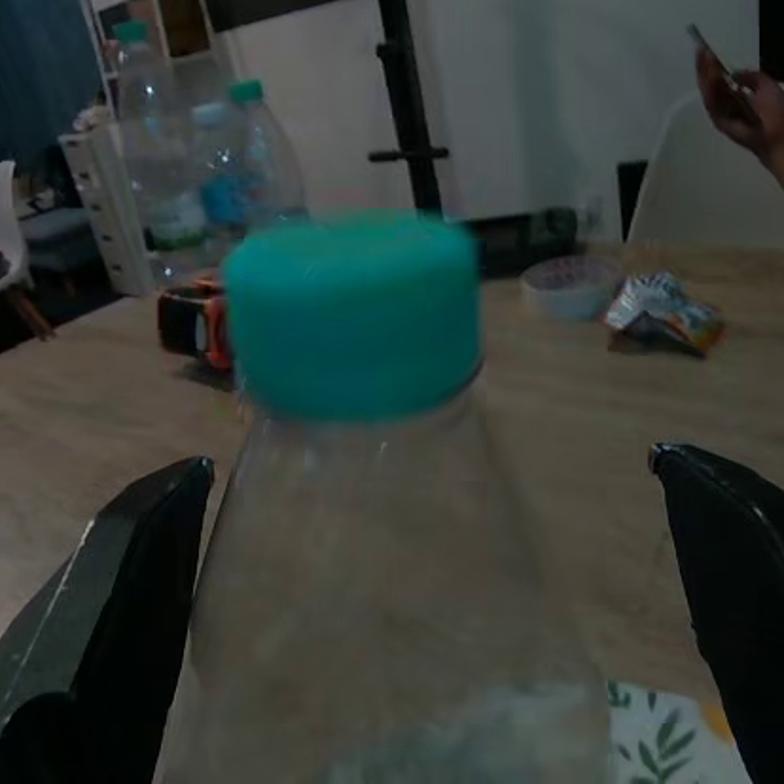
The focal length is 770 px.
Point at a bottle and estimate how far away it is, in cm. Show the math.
Pixel: (271, 160)
Endpoints: (244, 155), (292, 147)
Size in the image = sqrt((292 - 244)^2 + (155 - 147)^2) = 49 px
Physical size ≈ 3.8 cm
Depth = focal length * physical size / size in the image = 770 * 3.8 / 49 = 59.7 cm
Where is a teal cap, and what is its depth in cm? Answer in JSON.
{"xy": [355, 315], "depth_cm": 7.2}
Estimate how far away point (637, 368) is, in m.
0.43
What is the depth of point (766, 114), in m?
0.77
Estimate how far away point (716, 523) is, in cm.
9.1
